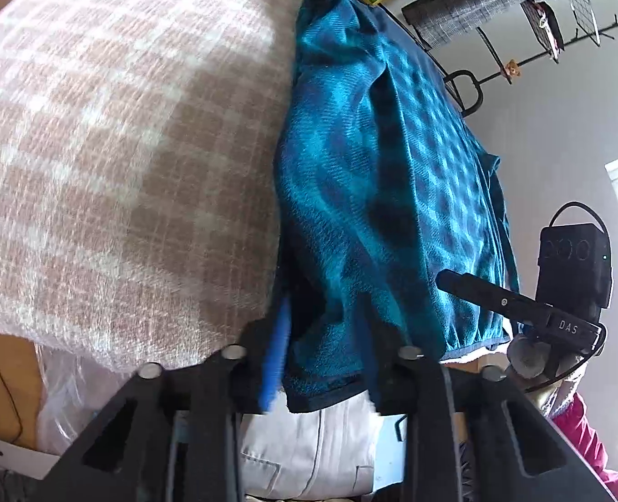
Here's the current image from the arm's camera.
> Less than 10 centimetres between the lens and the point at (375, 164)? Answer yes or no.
no
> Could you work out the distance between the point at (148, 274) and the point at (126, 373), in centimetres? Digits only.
5.4
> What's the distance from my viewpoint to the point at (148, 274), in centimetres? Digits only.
12.8
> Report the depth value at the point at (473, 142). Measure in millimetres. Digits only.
582
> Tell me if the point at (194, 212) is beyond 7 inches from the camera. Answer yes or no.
no
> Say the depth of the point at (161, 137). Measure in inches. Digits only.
5.6
